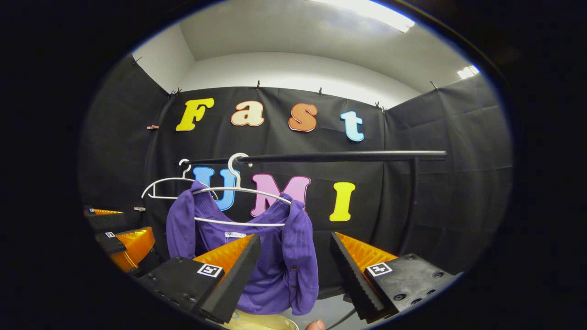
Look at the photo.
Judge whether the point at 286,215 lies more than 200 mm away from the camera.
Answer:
yep
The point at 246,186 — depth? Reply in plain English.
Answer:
That's 801 mm.
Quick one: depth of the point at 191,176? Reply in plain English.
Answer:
The point at 191,176 sits about 763 mm away.
